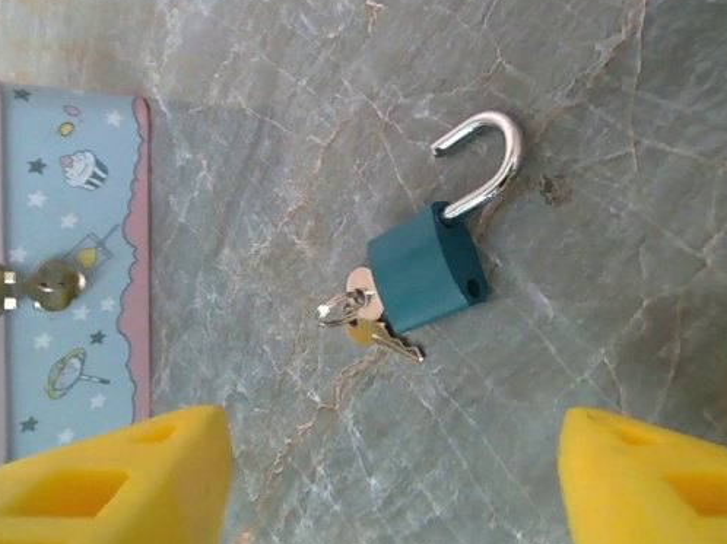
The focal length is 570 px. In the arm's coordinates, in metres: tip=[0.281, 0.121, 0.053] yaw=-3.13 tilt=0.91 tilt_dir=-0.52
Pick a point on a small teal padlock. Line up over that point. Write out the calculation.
Small teal padlock: pixel (425, 276)
Going straight down, the gripper lands at: (538, 381)
Gap right in the image ~ -0.021 m
Gap up in the image ~ 0.021 m
Image right, in the arm's axes = (cos(yaw), sin(yaw)) = (cos(-3.13), sin(-3.13)) = (-1.000, -0.012)
Image up, in the arm's axes = (-sin(yaw), cos(yaw)) = (0.012, -1.000)
Move = gap right * image right + gap up * image up = -0.021 * (-1.000, -0.012) + 0.021 * (0.012, -1.000) = (0.021, -0.021) m
New position = tip + move = (0.281, 0.121) + (0.021, -0.021) = (0.302, 0.100) m
Distance to move = sqrt(0.021**2 + (-0.021)**2) = 0.030 m
Already lined up (within 0.02 m)? 0.030 >= 0.02, so no
